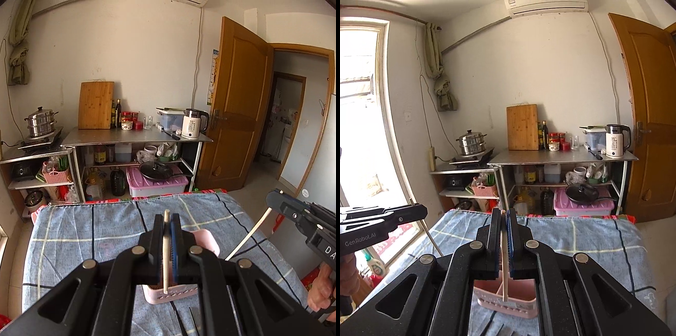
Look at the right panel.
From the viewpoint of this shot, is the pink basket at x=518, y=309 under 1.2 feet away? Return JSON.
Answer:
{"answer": true}
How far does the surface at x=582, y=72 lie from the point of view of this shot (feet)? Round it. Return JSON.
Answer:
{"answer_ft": 4}
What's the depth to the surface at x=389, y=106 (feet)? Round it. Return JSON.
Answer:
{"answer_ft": 3}
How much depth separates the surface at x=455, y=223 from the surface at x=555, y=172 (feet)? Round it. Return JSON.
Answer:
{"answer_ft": 3}
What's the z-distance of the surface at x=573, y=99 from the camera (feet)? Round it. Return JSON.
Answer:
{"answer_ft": 4}
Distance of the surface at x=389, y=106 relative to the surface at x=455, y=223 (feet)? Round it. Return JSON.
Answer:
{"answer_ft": 4}
